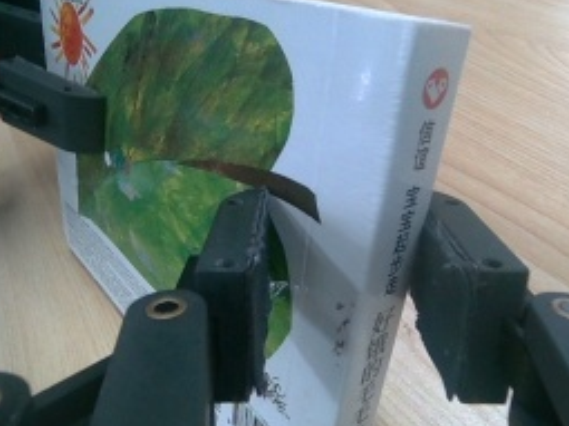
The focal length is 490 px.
Estimate the distance from the camera to the surface at (199, 99). In inches, please. Round it. Answer in JSON. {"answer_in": 4}
Distance of the surface at (190, 81) from the lens? In inches, please. Round it. Answer in JSON. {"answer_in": 5}
What depth would a depth sensor at the camera report for the surface at (137, 244)? In inches, please. Round it. Answer in JSON. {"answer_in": 7}
Distance of the surface at (150, 204) from the lens? In inches, please. Round it. Answer in JSON. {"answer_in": 6}
The surface at (235, 233) vs the surface at (166, 199): is the first one farther from the camera? Answer in JSON. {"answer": false}
In the actual world, the surface at (166, 199) is how far from the surface at (208, 206)? In inches, please. Round it. Answer in JSON. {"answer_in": 1}
how far the surface at (199, 99) from the surface at (150, 204)
In inches, please. Round it. Answer in JSON. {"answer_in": 2}
